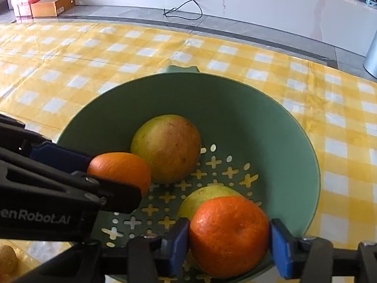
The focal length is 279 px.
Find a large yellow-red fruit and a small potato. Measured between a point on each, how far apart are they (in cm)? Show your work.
Large yellow-red fruit: at (165, 148), depth ≈ 22.7 cm
Small potato: at (6, 259), depth ≈ 17.2 cm
Gap across the image ≈ 17.1 cm
Depth gap = 22.7 - 17.2 = 5.5 cm
Distance = sqrt(gap across the image^2 + depth gap^2) = sqrt(17.1^2 + 5.5^2) = 18.0 cm
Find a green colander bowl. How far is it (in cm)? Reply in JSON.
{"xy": [271, 139], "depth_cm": 24.9}
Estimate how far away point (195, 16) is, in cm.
151.7
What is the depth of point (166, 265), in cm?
9.2
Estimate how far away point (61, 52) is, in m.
0.415
